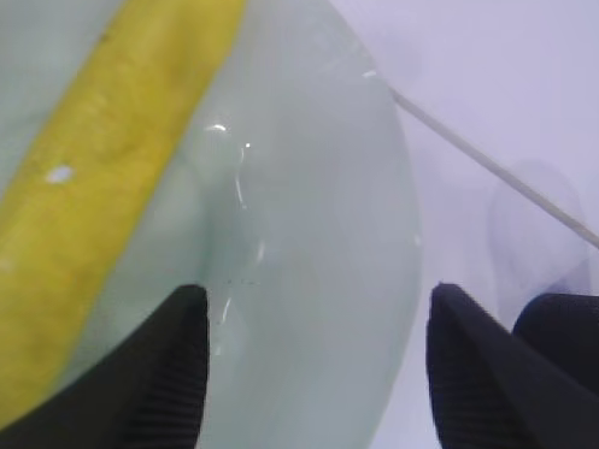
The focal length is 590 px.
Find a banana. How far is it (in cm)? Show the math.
Location: (69, 212)
Opposite edges: (21, 165), (135, 224)
Apparent size = sqrt((135 - 21)^2 + (224 - 165)^2) = 128 px
True size: about 3.5 cm
Distance = focal length * true size / apparent size = 590 * 3.5 / 128 = 16.1 cm
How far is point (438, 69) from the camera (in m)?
0.312
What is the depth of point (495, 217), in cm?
32.2
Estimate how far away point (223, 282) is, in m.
0.231
